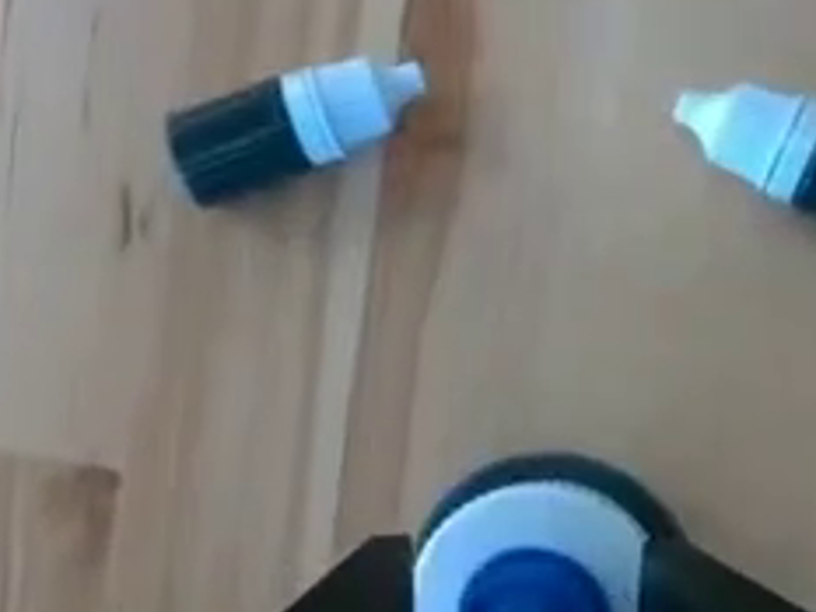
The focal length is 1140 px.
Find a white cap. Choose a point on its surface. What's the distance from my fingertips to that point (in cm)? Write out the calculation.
Where the fingertips would meet: at (544, 601), depth ≈ 11.0 cm
White cap: at (761, 127), depth ≈ 19.7 cm
Forward = object depth − fingertip depth = 19.7 − 11.0 = 8.7 cm
Right of the fingertips ≈ 4.6 cm
Down from the fingertips ≈ -6.7 cm
Total distance = √(forward² + right² + down²) = √(8.7² + 4.6² + (-6.7)²) = 11.9 cm
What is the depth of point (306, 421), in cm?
22.1
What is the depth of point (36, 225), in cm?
23.3
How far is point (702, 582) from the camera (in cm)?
9.5
